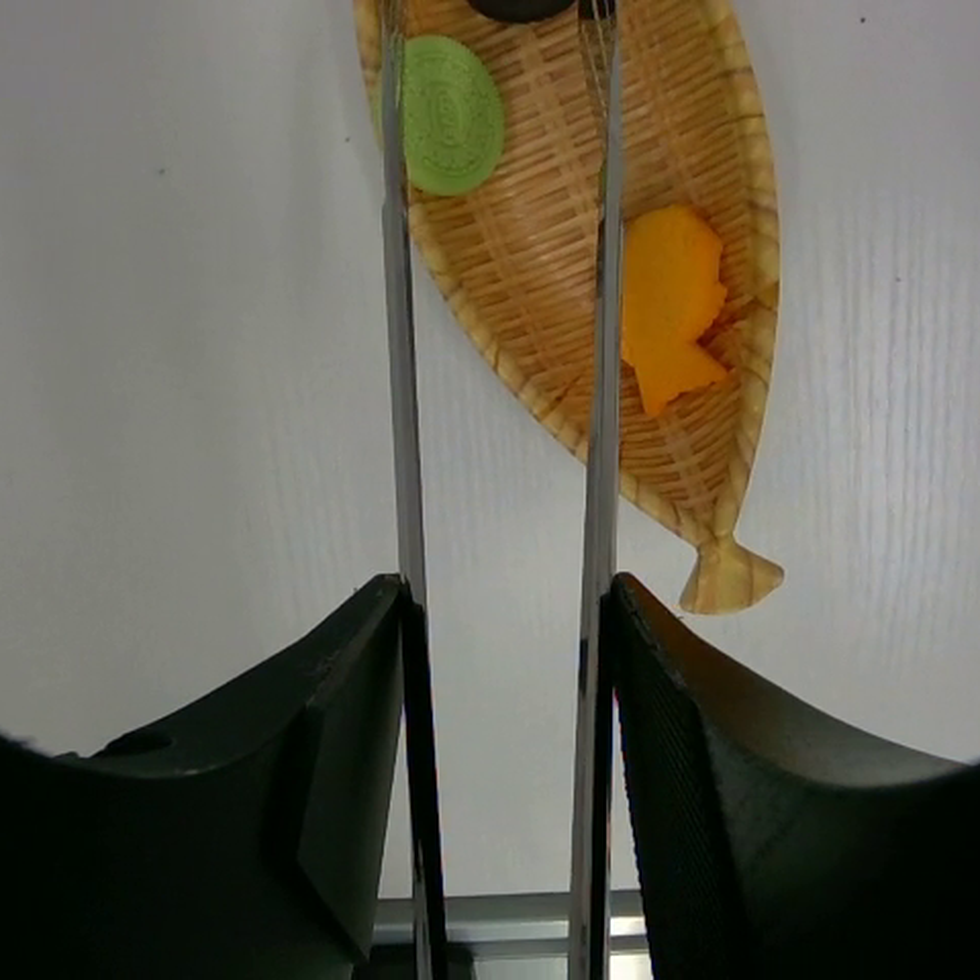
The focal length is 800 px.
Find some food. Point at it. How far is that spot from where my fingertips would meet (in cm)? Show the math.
Where the fingertips would meet: pixel (503, 594), depth ≈ 14.9 cm
Food: pixel (672, 246), depth ≈ 24.2 cm
Forward = object depth - fingertip depth = 24.2 - 14.9 = 9.3 cm
Right of the fingertips ≈ 5.2 cm
Down from the fingertips ≈ -9.4 cm
Total distance = sqrt(forward^2 + right^2 + down^2) = sqrt(9.3^2 + 5.2^2 + (-9.4)^2) = 14.2 cm
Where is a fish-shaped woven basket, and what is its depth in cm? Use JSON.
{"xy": [509, 246], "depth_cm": 26.0}
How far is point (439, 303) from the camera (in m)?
0.277
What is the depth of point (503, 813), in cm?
33.0
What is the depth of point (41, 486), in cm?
30.5
